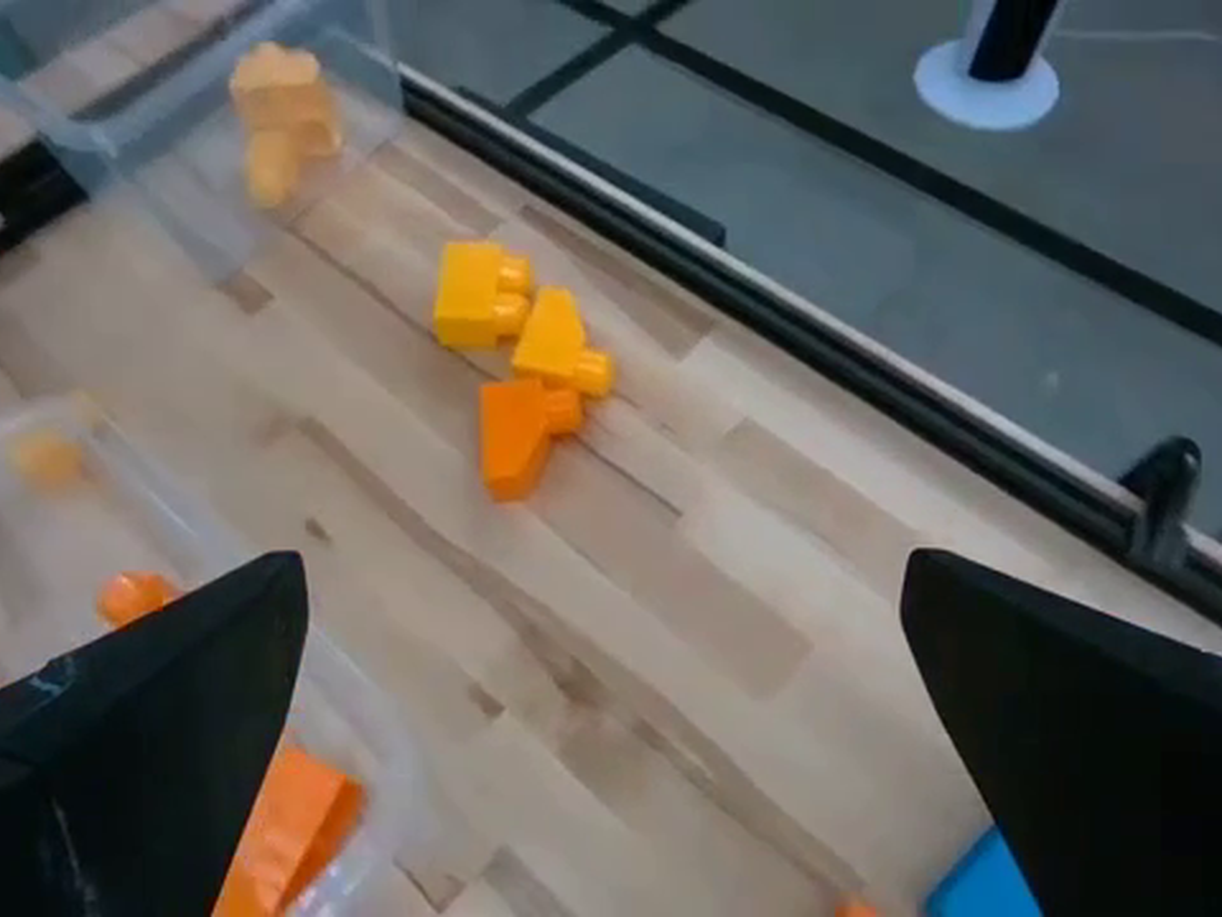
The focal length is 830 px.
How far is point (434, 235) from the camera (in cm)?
59.3
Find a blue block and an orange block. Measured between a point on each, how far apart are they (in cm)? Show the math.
Blue block: pixel (983, 877), depth ≈ 34.2 cm
Orange block: pixel (530, 411), depth ≈ 47.5 cm
Difference in the image plane ≈ 27.8 cm
Depth difference = 47.5 - 34.2 = 13.3 cm
Total distance = √(difference in the image plane² + depth difference²) = √(27.8² + 13.3²) = 30.8 cm
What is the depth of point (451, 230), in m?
0.594
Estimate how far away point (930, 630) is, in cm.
10.2
